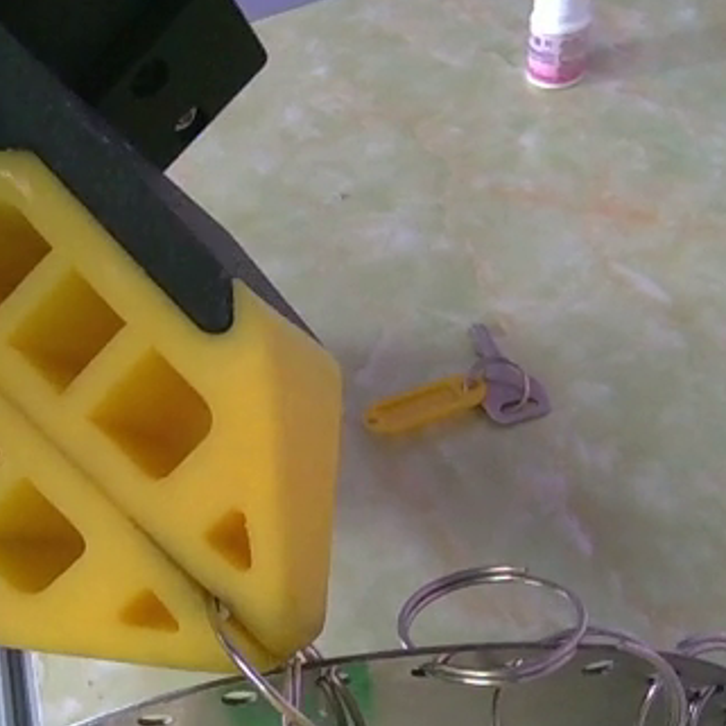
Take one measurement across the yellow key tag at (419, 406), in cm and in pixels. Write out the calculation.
Actual size ≈ 4.8 cm
Edges: (368, 425), (485, 384)
Size in pixels = √((485 − 368)² + (425 − 384)²) = 124 px
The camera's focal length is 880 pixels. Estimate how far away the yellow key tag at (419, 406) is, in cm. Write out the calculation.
Distance = focal length × actual size ÷ size in pixels = 880 × 4.8 ÷ 124 = 34.1 cm
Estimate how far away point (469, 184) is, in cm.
41.3
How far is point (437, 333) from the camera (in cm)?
36.2
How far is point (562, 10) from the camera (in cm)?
41.2
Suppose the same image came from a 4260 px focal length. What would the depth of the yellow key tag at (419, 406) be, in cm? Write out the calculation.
Distance = focal length × actual size ÷ size in pixels = 4260 × 4.8 ÷ 124 = 164.9 cm
